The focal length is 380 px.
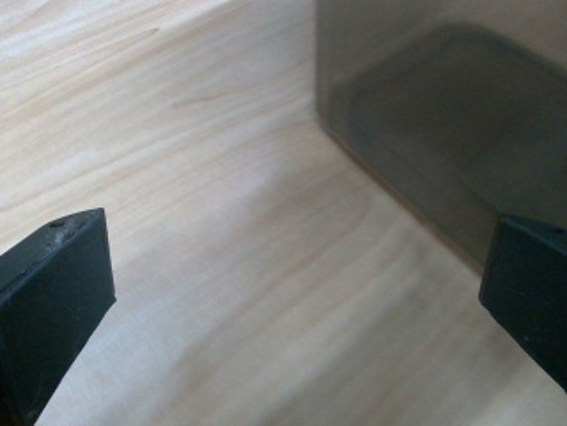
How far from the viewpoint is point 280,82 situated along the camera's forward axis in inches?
7.42

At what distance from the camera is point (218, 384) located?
11.9 centimetres

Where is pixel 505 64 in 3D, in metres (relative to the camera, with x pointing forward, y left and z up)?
(0.202, -0.113, 0.075)

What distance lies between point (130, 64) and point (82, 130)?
47 mm

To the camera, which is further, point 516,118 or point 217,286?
point 516,118

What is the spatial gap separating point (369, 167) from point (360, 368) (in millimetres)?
80

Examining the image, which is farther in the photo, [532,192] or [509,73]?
[509,73]

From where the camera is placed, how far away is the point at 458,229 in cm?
15.1

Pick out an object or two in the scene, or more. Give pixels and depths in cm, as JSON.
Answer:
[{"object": "translucent box wall", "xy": [497, 116], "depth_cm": 18.3}]

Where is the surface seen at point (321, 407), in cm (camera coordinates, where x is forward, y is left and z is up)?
(11.8, -1.1, -5.9)

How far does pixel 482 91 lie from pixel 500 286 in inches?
5.45

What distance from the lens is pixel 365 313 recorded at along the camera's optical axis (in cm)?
13.3

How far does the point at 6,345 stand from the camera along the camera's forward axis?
0.054 meters

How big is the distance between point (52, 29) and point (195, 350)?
0.196m

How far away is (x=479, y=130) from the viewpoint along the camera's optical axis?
17.8 cm

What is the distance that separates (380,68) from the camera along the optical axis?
0.647 feet

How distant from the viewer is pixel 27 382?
2.29 inches

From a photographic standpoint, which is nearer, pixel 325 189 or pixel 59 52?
pixel 325 189
